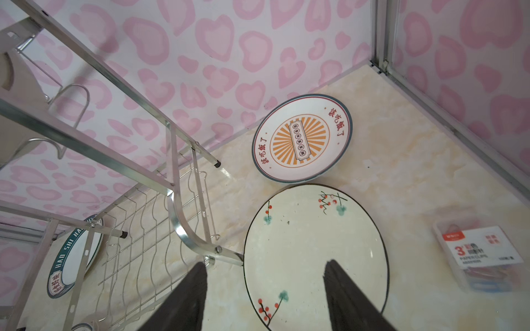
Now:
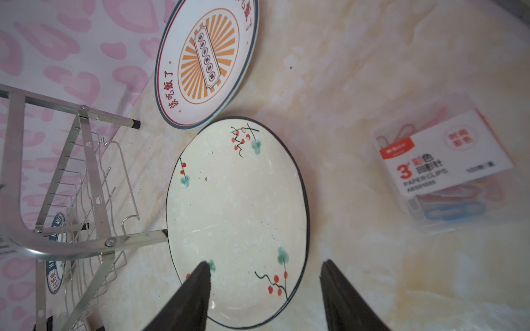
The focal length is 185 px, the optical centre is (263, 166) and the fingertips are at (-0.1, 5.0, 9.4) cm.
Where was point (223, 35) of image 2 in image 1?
[315, 131]
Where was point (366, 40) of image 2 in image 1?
[423, 168]
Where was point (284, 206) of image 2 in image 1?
[363, 258]
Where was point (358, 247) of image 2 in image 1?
[421, 300]
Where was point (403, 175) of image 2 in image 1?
[459, 253]
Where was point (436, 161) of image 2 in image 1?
[480, 249]
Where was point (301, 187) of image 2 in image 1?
[383, 246]
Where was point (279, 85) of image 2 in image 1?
[358, 175]
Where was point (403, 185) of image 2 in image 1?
[459, 259]
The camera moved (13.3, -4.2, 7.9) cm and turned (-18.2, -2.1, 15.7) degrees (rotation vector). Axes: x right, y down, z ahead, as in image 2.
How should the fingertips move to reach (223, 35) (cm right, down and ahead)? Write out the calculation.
Same point in image 1: (315, 131)
Lens distortion: small
Corrected for the turn = (315, 131) rotated by (18.2, 2.1, -15.7) degrees = (308, 47)
Shift in x = 308 - 223 = 85 px
Pixels from centre = 308 - 263 = 45 px
Depth = (focal length * move right - pixels from centre * move ahead) / shift = (185 * 13.3 - 45 * 7.9) / 85 = (2460.5 - 355.5) / 85 = 2105 / 85 = 24.8 cm
Right of the camera: about -5.3 cm
Down from the camera: about -16.5 cm
Offset = (right, down, depth) - fingertips = (-5.3, -16.5, 24.8) - (-0.1, 5.0, 9.4) = (-5.2, -21.5, 15.4) cm
If I closed now, would that point be between the fingertips? no
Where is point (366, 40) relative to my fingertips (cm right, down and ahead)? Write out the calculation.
Same point in image 1: (423, 168)
Lens distortion: small
Corrected for the turn = (423, 168) rotated by (18.2, 2.1, -15.7) degrees = (436, 56)
Shift in x = 436 - 366 = 70 px
Pixels from centre = 436 - 263 = 173 px
Depth = (focal length * move right - pixels from centre * move ahead) / shift = (185 * 13.3 - 173 * 7.9) / 70 = (2460.5 - 1366.7) / 70 = 1093.8 / 70 = 15.6 cm
Right of the camera: about 8.7 cm
Down from the camera: about -10.0 cm
Offset = (right, down, depth) - fingertips = (8.7, -10.0, 15.6) - (-0.1, 5.0, 9.4) = (8.8, -15.0, 6.2) cm
If I closed now, would that point be between the fingertips? no
